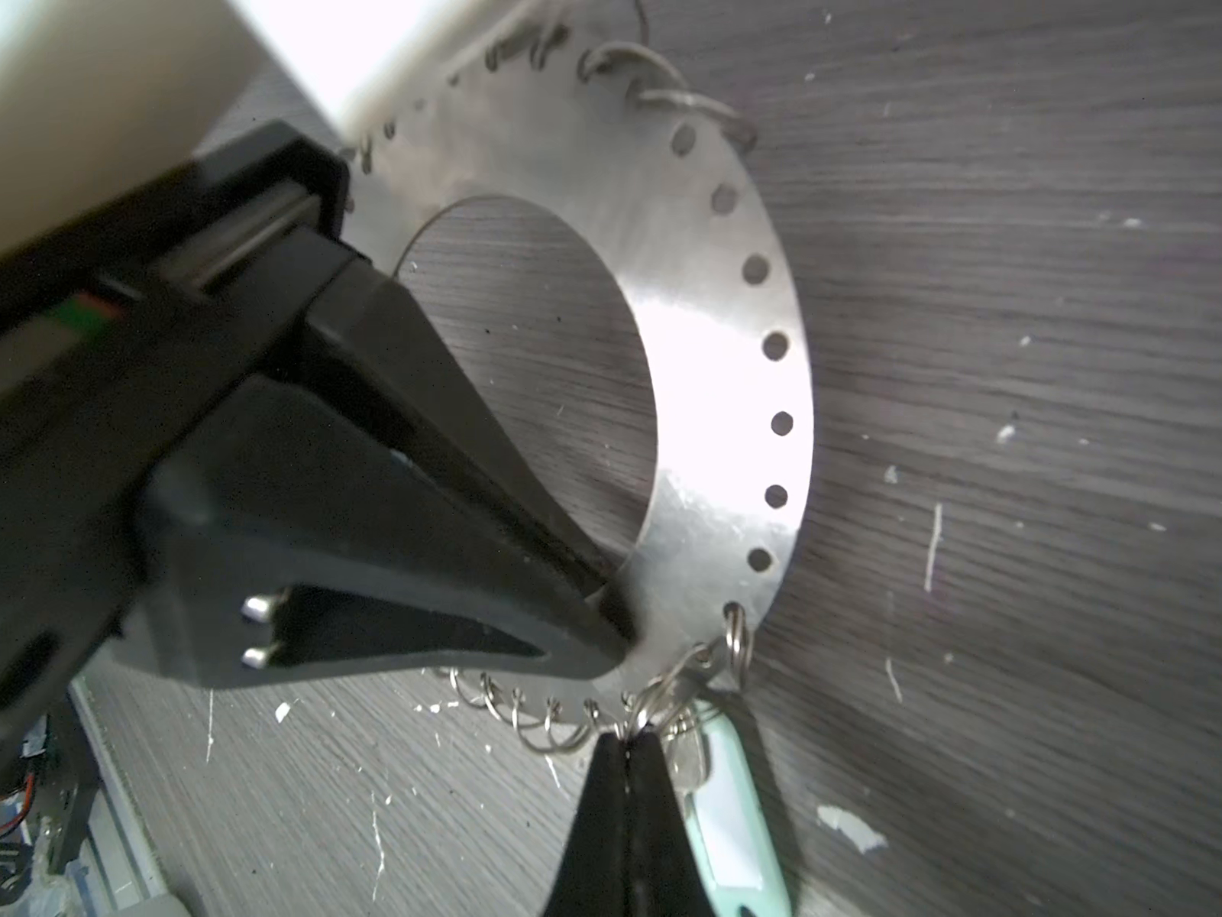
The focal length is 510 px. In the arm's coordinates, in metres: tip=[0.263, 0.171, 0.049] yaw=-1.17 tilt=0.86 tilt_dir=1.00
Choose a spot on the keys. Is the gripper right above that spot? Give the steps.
Keys: at (727, 818)
Going straight down, the gripper lands at: (682, 724)
Error right in the image ≈ 0.008 m
Error up in the image ≈ -0.017 m
Image right, in the arm's axes = (cos(yaw), sin(yaw)) = (cos(-1.17), sin(-1.17)) = (0.390, -0.921)
Image up, in the arm's axes = (-sin(yaw), cos(yaw)) = (0.921, 0.390)
Move = error right · image right + error up · image up = 0.008 · (0.390, -0.921) + (-0.017) · (0.921, 0.390) = (-0.013, -0.014) m
Target = tip + move = (0.263, 0.171) + (-0.013, -0.014) = (0.250, 0.157) m
Distance to move = √((-0.013)² + (-0.014)²) = 0.019 m
Lined up (within 0.02 m)? 0.019 < 0.02, so yes
